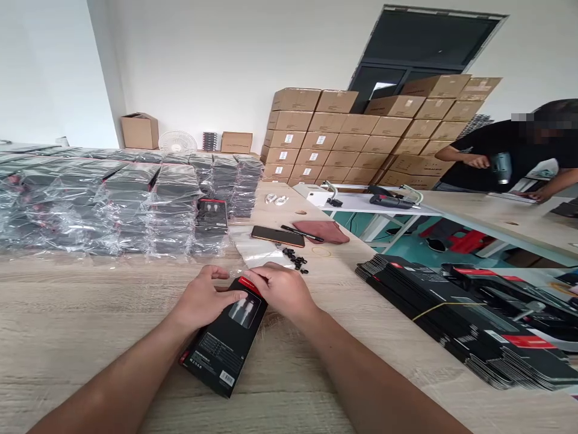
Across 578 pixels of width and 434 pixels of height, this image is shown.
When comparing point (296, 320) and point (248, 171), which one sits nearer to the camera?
point (296, 320)

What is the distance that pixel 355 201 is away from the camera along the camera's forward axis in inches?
51.72

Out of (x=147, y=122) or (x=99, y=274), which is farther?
(x=147, y=122)

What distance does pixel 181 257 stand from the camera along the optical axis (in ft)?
1.323

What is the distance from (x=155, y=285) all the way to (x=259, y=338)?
23.2 centimetres

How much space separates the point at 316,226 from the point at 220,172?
0.426 metres

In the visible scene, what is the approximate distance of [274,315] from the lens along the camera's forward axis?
14.93 inches

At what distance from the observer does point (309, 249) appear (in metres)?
0.634

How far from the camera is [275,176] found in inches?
99.28

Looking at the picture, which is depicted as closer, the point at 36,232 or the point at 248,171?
the point at 36,232

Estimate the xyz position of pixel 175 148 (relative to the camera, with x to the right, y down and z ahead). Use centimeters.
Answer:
(-81.9, -69.9, 125.8)

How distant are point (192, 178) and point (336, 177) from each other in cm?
272.4

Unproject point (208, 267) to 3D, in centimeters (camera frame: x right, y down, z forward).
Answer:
(-14.1, 12.6, 33.0)

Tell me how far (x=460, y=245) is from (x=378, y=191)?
5.674 feet

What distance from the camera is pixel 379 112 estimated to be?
2.498 metres

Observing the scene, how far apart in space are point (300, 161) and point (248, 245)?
2.166m

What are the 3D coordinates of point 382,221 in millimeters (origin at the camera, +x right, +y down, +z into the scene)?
(621, 37, 1746)

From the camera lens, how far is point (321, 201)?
1.145 m

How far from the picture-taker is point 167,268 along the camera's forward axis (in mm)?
385

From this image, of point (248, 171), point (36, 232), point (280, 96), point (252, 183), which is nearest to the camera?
point (36, 232)

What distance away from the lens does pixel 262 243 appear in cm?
57.8

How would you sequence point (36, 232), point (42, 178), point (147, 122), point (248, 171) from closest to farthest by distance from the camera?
point (42, 178) → point (36, 232) → point (248, 171) → point (147, 122)

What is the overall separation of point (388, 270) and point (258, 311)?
313mm
